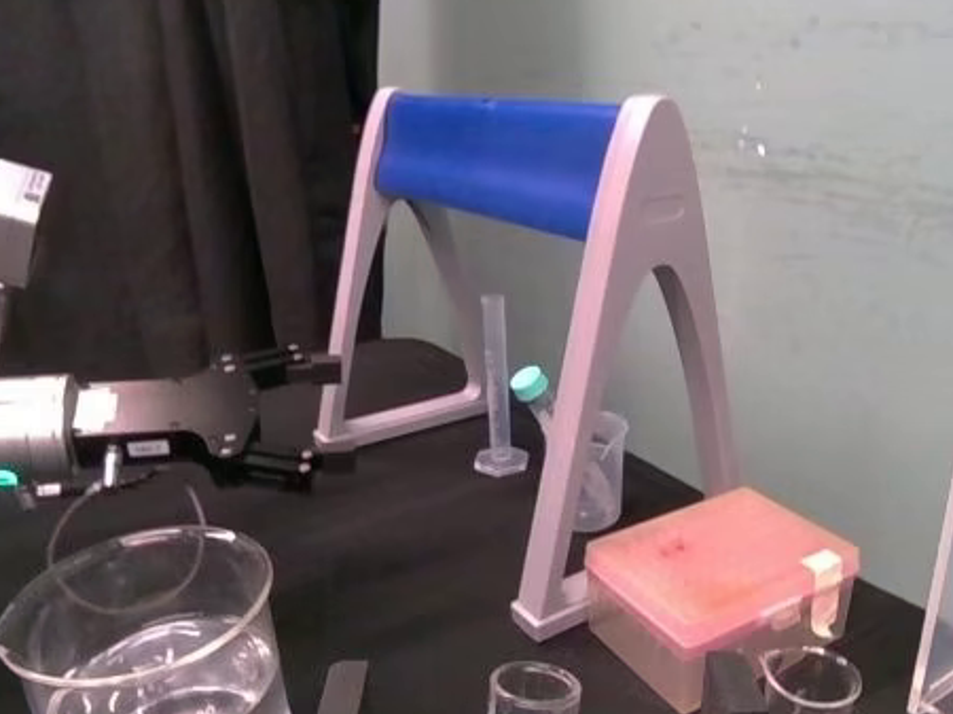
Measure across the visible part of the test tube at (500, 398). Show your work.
True span ≈ 13.6 cm
Edge pixels: (500, 295), (500, 475)
Apparent span = 475 − 295 = 180 px
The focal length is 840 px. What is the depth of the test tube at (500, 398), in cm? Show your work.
Distance = focal length × true span ÷ apparent span = 840 × 13.6 ÷ 180 = 63.5 cm
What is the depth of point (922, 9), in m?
0.64
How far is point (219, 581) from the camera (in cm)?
34.3
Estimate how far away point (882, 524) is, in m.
0.78
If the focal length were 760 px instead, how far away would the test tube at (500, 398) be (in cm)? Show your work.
Distance = focal length × true span ÷ apparent span = 760 × 13.6 ÷ 180 = 57.4 cm
